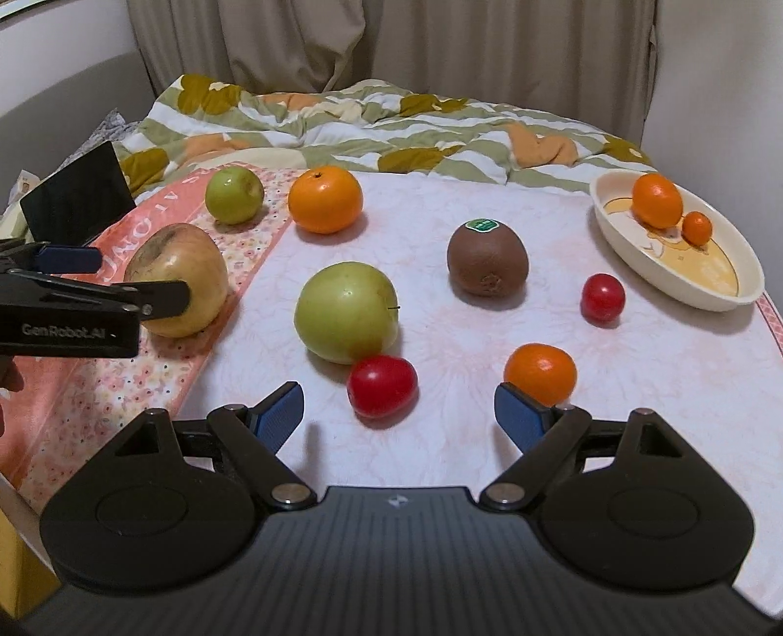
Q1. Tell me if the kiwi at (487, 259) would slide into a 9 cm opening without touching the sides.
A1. Yes.

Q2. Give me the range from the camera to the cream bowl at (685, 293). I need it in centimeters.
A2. 20.7 cm.

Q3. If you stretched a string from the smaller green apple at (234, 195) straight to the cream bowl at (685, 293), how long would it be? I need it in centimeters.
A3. 36.5 cm.

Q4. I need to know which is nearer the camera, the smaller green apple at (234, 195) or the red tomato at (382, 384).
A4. The red tomato.

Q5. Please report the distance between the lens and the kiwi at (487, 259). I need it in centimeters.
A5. 21.4 cm.

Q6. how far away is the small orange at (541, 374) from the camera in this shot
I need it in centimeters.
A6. 16.2 cm.

